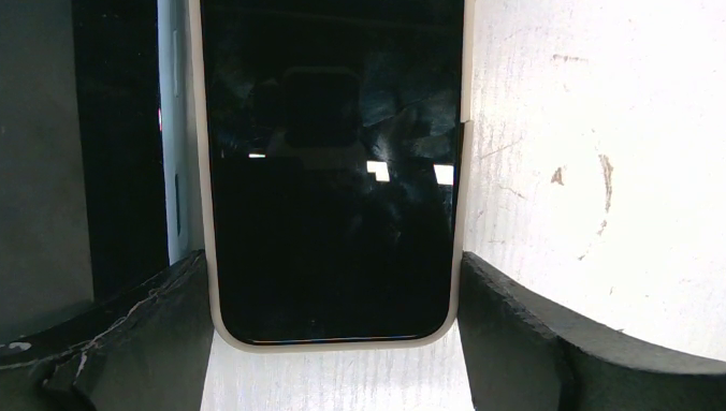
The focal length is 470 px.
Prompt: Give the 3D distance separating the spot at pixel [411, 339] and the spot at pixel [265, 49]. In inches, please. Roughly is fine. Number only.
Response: 4

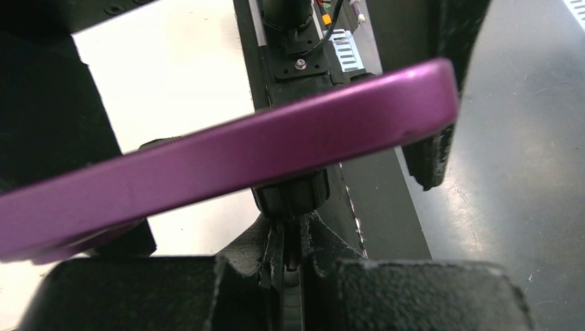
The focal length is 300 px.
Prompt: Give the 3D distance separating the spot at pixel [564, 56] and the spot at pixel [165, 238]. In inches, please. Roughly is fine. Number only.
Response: 22

